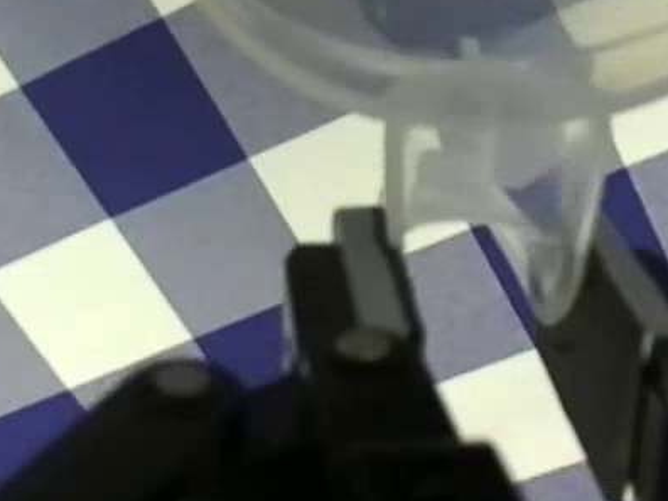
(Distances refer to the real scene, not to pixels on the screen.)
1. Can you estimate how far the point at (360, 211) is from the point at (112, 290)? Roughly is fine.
Roughly 171 millimetres
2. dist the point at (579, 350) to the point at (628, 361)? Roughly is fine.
Roughly 18 millimetres
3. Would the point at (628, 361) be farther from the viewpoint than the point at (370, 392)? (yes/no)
Yes
